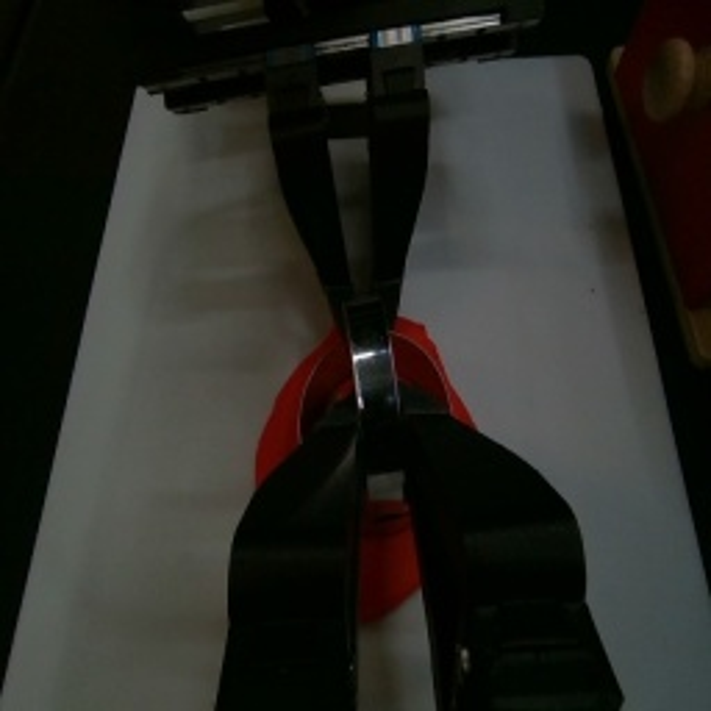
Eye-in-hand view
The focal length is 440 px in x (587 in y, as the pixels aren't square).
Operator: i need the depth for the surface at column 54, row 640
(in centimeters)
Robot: 18.1
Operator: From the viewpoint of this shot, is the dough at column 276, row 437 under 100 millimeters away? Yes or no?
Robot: no
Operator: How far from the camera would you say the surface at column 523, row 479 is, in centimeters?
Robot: 8.3
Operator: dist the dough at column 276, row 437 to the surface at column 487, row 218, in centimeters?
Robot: 14.1
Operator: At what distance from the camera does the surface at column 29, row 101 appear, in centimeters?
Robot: 29.2
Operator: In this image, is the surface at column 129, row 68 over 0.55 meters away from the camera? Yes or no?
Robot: no
